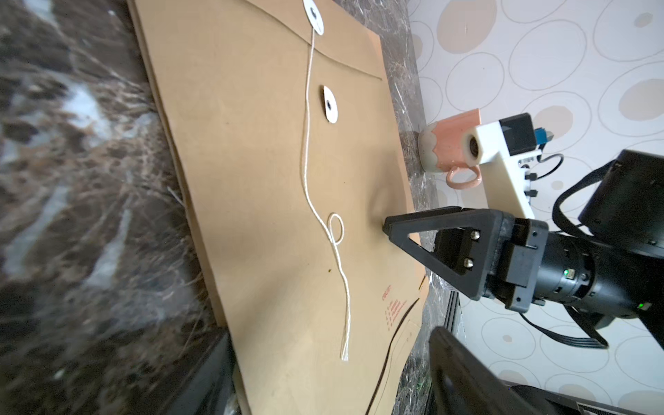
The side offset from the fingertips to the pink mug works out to 7 in to the right.
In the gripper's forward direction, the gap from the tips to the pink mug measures 13 in.
